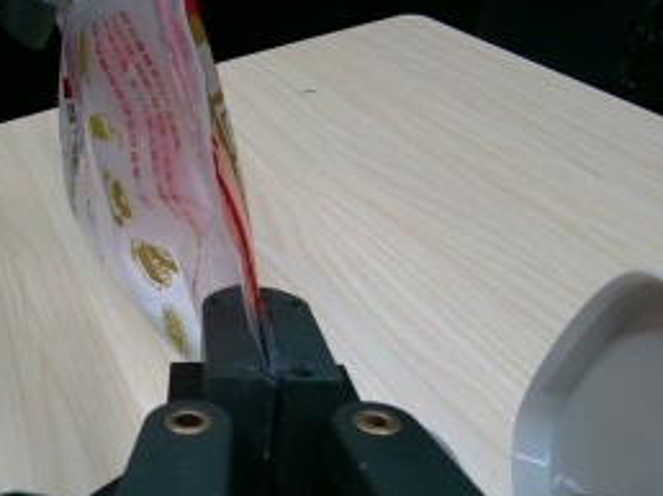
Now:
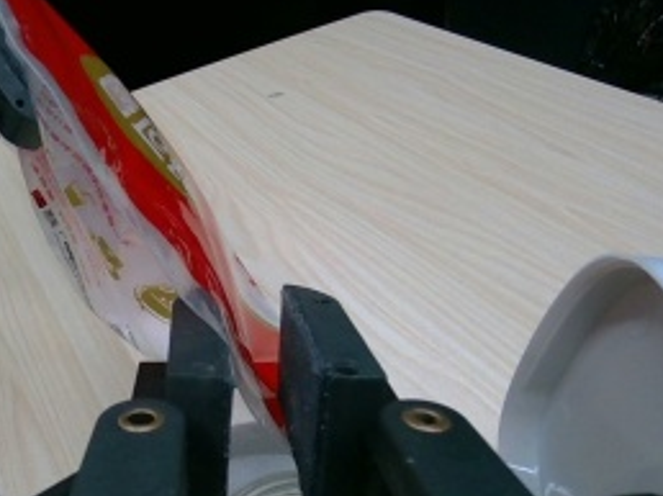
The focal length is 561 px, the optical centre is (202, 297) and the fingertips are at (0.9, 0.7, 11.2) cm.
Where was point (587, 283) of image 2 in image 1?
[612, 295]
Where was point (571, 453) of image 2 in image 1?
[583, 450]
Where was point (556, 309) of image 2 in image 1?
[581, 317]
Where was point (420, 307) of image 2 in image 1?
[437, 310]
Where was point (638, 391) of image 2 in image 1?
[651, 395]
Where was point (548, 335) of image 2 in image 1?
[570, 341]
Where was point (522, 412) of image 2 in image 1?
[539, 410]
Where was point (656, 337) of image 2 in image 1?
out of view
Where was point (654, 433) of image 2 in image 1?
[661, 432]
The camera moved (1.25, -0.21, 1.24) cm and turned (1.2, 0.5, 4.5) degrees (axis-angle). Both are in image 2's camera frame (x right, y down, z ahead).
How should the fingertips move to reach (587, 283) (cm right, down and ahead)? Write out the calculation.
In image 1: (612, 295)
Lens distortion: small, but there's too little parallax to triangulate reliably
Depth by eye ≈ 10.7 cm
Right of the camera = (x − centre x) × depth ÷ focal length = (587 − 202) × 10.7 ÷ 561 = 7.3 cm
Down from the camera = (y − centre y) × depth ÷ focal length = (283 − 297) × 10.7 ÷ 561 = -0.3 cm
Offset = (right, down, depth) − fingertips = (7.3, -0.3, 10.7) − (0.9, 0.7, 11.2) = (6.4, -1.0, -0.5) cm
Between the fingers? no
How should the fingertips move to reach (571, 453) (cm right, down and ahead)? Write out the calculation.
In image 1: (583, 450)
Lens distortion: small
Corrected for the turn = (583, 450) rotated by (-1.2, -0.5, -4.5) degrees = (589, 431)
Disparity in y = 431 − 453 = -22 px
Pixels from centre = 431 − 297 = 134 px
Depth = (focal length × move down − pixels from centre × move ahead) ÷ disparity = (561 × (-0.21) − 134 × 1.24) ÷ (-22) = (-117.81 − 166.16) ÷ (-22) = -283.97 ÷ (-22) = 12.9 cm
Right of the camera = (x − centre x) × depth ÷ focal length = (571 − 202) × 12.9 ÷ 561 = 8.5 cm
Down from the camera = (y − centre y) × depth ÷ focal length = (453 − 297) × 12.9 ÷ 561 = 3.6 cm
Offset = (right, down, depth) − fingertips = (8.5, 3.6, 12.9) − (0.9, 0.7, 11.2) = (7.6, 2.9, 1.7) cm
Between the fingers? no
